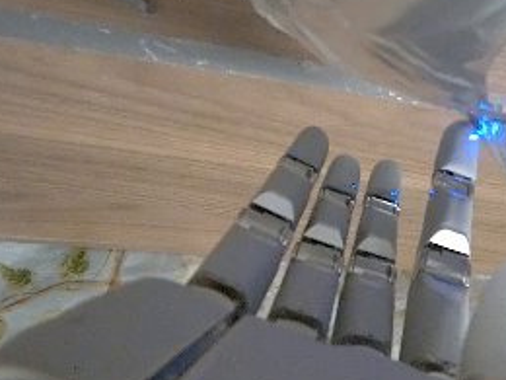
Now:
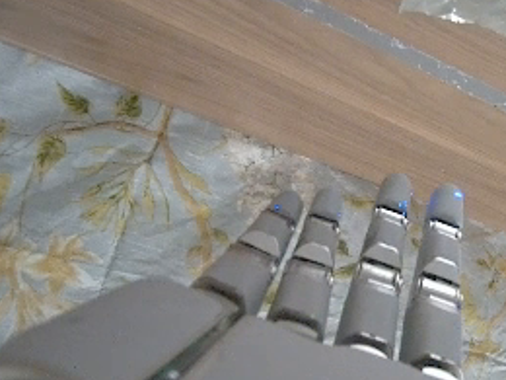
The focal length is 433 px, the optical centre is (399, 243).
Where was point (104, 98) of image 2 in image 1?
[48, 263]
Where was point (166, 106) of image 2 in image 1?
[116, 251]
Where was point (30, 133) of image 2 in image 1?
out of view
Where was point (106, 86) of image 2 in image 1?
[49, 250]
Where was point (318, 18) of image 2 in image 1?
[217, 68]
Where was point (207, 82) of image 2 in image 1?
[142, 204]
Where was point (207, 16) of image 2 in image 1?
[106, 116]
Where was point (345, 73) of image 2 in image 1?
[274, 131]
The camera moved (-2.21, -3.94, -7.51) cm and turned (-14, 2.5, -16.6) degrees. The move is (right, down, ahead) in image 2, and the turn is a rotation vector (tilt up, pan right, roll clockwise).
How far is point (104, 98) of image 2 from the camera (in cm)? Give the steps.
Match in image 1: (48, 263)
Lens distortion: small, but non-square pixels can throw off triangulation
Depth by eye ≈ 45.8 cm
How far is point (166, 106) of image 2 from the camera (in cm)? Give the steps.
Match in image 1: (116, 251)
Lens distortion: small, but non-square pixels can throw off triangulation
Depth by eye ≈ 47.9 cm
